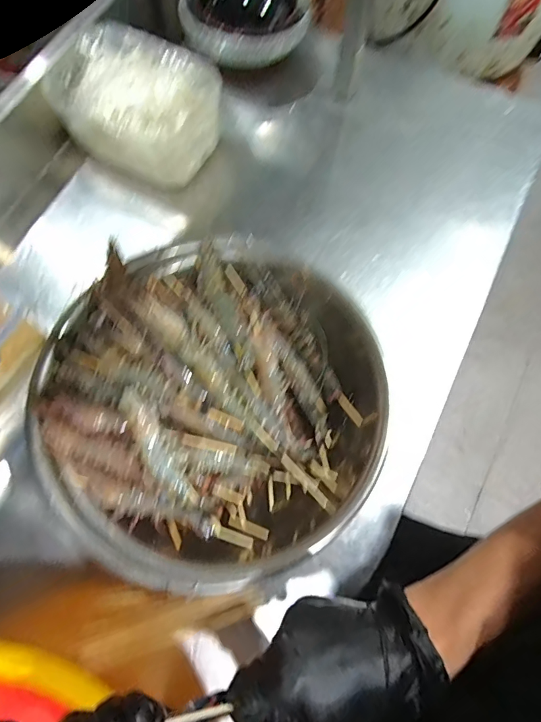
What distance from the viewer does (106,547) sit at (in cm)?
39.5

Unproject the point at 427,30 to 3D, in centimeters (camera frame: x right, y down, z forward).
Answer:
(26.0, -54.7, 70.3)

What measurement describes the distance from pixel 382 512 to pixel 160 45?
69.8 centimetres

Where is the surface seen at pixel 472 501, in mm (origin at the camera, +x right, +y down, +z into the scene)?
(607, 421, 1272)

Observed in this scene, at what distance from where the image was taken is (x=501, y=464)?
1315mm

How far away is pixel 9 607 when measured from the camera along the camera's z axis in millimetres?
451

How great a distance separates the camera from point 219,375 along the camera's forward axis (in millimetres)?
417

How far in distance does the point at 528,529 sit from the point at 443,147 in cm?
56.2

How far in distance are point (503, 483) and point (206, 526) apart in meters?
1.183

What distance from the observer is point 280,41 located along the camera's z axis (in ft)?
2.114

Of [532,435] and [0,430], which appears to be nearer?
[0,430]

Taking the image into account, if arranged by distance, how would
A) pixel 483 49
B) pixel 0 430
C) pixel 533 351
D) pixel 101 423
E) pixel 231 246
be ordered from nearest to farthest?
pixel 101 423 → pixel 231 246 → pixel 0 430 → pixel 483 49 → pixel 533 351

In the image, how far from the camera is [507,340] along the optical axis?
155.6 cm

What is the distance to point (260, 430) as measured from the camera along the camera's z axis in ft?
1.373

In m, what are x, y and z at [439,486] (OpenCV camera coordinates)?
(0.513, 0.381, 1.289)

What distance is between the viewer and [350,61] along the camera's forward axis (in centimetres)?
62.7

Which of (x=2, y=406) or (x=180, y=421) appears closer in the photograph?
(x=180, y=421)

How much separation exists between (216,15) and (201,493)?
0.704 m

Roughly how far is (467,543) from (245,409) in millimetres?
434

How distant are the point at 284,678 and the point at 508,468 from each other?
4.252 ft

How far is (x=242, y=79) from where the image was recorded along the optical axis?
71.4 cm

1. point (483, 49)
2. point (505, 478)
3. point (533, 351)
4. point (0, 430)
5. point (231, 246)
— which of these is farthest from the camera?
point (533, 351)

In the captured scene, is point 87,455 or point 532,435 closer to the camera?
point 87,455
